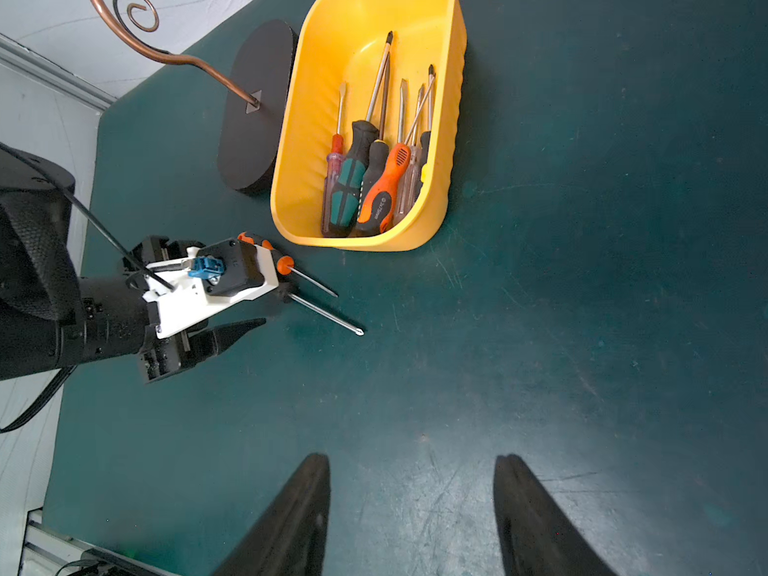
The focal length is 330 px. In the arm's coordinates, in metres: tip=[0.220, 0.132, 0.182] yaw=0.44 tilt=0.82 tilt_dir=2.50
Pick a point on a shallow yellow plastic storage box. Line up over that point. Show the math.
Shallow yellow plastic storage box: at (331, 60)
Where the gripper would land: (504, 415)
Error right in the image ~ -0.153 m
Error up in the image ~ 0.335 m
Image right, in the arm's axes = (cos(yaw), sin(yaw)) = (cos(0.44), sin(0.44)) = (0.905, 0.426)
Image up, in the arm's axes = (-sin(yaw), cos(yaw)) = (-0.426, 0.905)
Move = error right * image right + error up * image up = -0.153 * (0.905, 0.426) + 0.335 * (-0.426, 0.905) = (-0.281, 0.238) m
Target = tip + move = (0.220, 0.132) + (-0.281, 0.238) = (-0.061, 0.370) m
Distance to move = sqrt((-0.281)**2 + 0.238**2) = 0.368 m
Already lined up (within 0.02 m)? 0.368 >= 0.02, so no
